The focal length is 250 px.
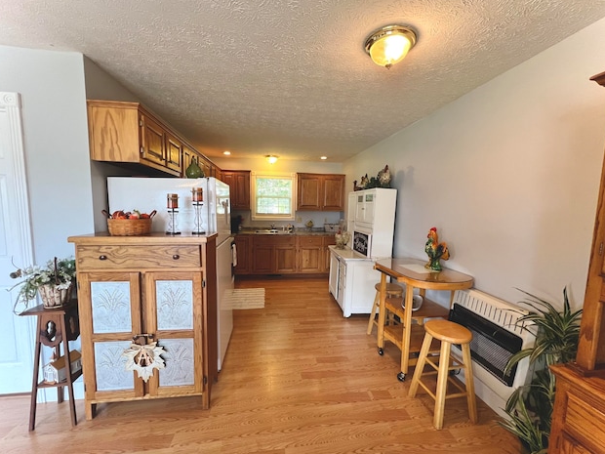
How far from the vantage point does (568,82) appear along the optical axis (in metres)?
1.45

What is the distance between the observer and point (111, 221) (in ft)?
5.34

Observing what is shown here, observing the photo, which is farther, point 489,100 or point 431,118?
point 431,118

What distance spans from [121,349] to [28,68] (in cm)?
198

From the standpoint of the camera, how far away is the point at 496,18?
130 cm

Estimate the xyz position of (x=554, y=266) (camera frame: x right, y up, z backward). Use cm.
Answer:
(153, -24, -151)

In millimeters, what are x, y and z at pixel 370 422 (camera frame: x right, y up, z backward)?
(465, -1337, -1701)

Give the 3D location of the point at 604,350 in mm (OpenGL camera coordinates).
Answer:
(1192, -490, -980)

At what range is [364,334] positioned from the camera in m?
2.89

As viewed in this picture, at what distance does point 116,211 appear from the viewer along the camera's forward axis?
72.1 inches

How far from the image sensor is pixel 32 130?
175cm

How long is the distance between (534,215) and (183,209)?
8.20ft

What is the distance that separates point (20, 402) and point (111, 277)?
125 cm

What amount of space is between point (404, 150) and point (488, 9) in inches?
77.3

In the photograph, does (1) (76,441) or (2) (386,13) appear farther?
(1) (76,441)

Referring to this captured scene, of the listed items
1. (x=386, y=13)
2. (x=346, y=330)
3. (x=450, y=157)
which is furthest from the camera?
(x=346, y=330)

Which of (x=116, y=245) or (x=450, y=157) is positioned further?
(x=450, y=157)

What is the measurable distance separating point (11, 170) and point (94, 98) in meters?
0.74

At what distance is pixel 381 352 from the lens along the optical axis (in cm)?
250

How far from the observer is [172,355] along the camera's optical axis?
5.68 ft

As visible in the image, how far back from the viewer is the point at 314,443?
1539mm

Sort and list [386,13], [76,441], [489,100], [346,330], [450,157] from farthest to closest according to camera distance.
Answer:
[346,330]
[450,157]
[489,100]
[76,441]
[386,13]

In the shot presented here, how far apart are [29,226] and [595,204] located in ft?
11.5
